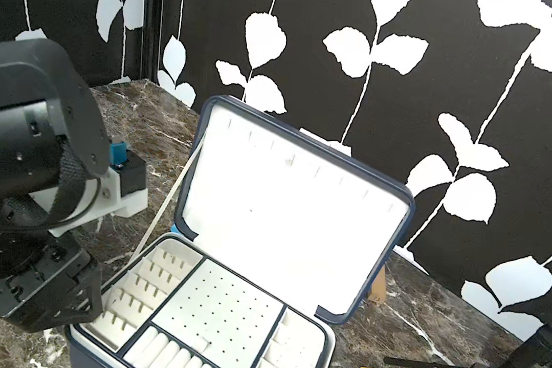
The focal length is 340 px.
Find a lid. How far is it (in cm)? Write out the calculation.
Location: (301, 218)
Edge pixels: (192, 166), (383, 264)
Apparent span = √((383 − 192)² + (264 − 166)²) = 215 px
True span ≈ 23.3 cm
Depth = focal length × true span ÷ apparent span = 340 × 23.3 ÷ 215 = 36.8 cm
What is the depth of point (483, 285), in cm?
58.1
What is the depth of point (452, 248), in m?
0.589
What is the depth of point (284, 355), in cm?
33.6
